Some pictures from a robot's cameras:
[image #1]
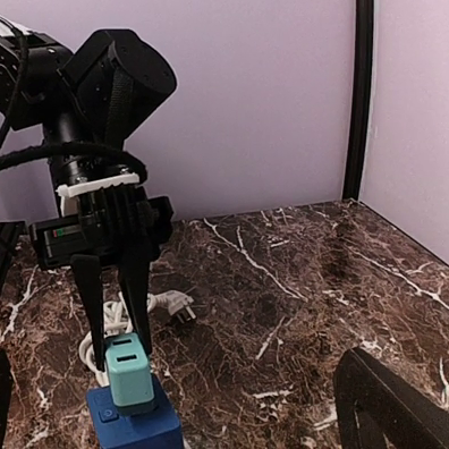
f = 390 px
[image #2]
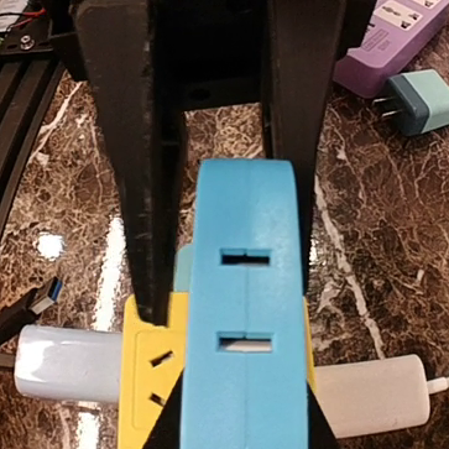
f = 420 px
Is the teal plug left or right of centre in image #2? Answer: right
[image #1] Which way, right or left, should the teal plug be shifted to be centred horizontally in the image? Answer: right
